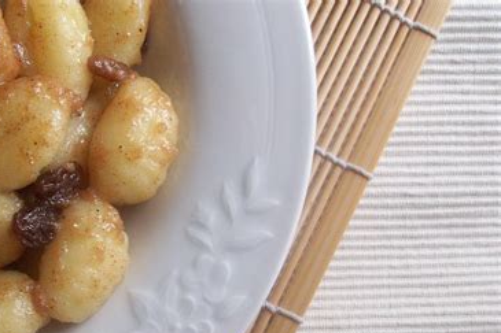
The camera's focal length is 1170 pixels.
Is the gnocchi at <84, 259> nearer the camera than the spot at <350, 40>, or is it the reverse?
The gnocchi at <84, 259>.

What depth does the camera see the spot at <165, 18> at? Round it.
About 26 cm.

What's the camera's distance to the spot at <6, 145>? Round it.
About 24 cm.

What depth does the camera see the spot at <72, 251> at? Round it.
About 24 cm.

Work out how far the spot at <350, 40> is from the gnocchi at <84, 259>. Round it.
About 9 cm.

